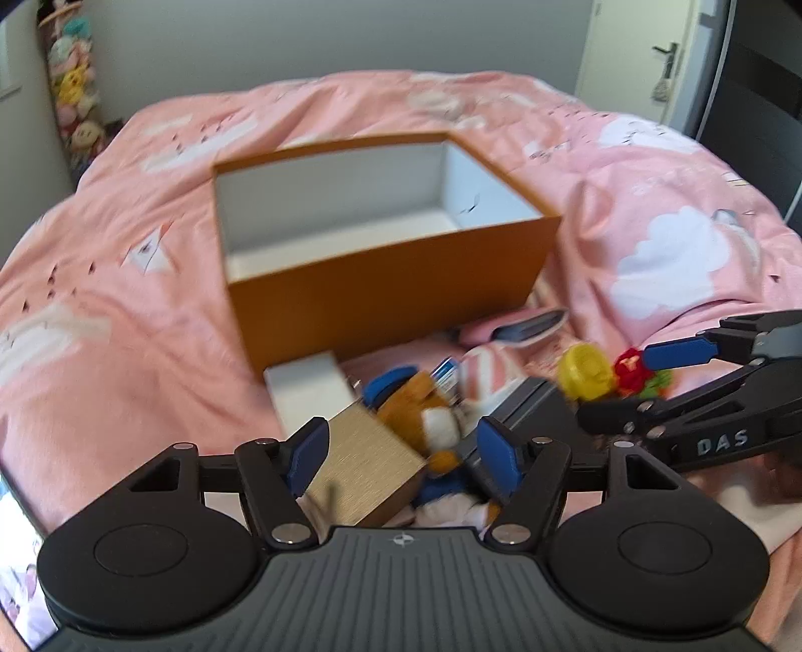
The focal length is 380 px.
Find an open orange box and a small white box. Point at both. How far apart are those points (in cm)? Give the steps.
Open orange box: pixel (390, 281), depth ≈ 27.6 cm
Small white box: pixel (306, 391), depth ≈ 28.5 cm
Offset across the image ≈ 10.7 cm
Depth offset = 28.5 - 27.6 = 0.9 cm
Distance = √(offset across the image² + depth offset²) = √(10.7² + 0.9²) = 10.7 cm
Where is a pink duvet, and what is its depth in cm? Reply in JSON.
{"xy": [125, 300], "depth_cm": 31.5}
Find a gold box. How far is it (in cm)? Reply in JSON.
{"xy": [361, 471], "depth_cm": 20.0}
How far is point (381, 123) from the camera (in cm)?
55.8
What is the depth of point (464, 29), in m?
1.62
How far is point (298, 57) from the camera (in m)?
1.52
